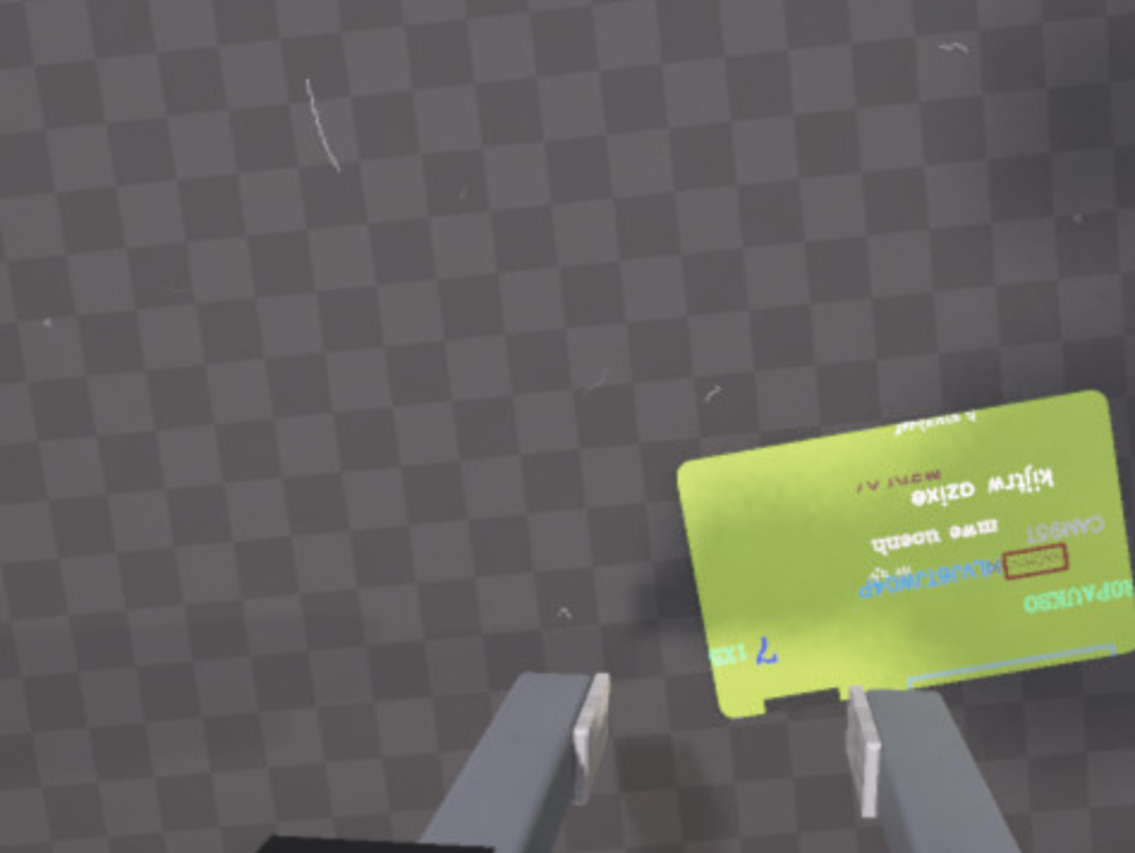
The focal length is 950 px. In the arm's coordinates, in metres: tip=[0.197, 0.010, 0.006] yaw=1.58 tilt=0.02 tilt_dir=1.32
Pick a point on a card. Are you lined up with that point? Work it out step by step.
Card: at (911, 554)
Spot straight below the gripper: (727, 630)
Gap right in the picture ≈ 0.036 m
Gap up in the picture ≈ 0.017 m
Picture right, in the arm's axes = (cos(yaw), sin(yaw)) = (cos(1.58), sin(1.58)) = (-0.009, 1.000)
Picture up, in the arm's axes = (-sin(yaw), cos(yaw)) = (-1.000, -0.009)
Move = gap right · picture right + gap up · picture up = 0.036 · (-0.009, 1.000) + 0.017 · (-1.000, -0.009) = (-0.017, 0.036) m
Goal = tip + move = (0.197, 0.010) + (-0.017, 0.036) = (0.180, 0.046) m
Length of the move = √((-0.017)² + 0.036²) = 0.040 m
Lined up (within 0.02 m)? 0.040 ≥ 0.02, so no
